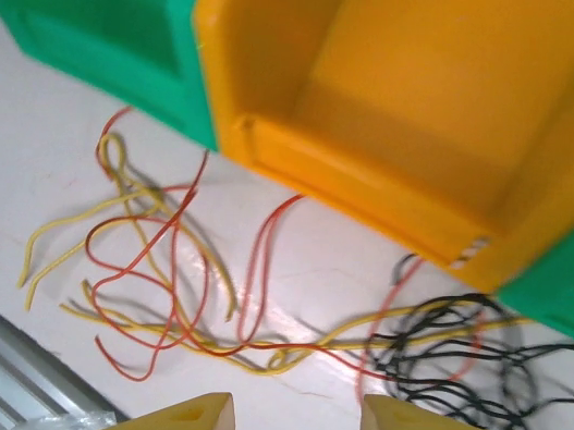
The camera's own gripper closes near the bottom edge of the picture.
[request] How long is a straight line from the fingertips to the green plastic end bin near (x=131, y=48)? (in millimetres)
[reply] I estimate 165mm.
[request] Is the orange bin near (x=474, y=125) inside 210mm of the manipulator's finger tips?
[reply] yes
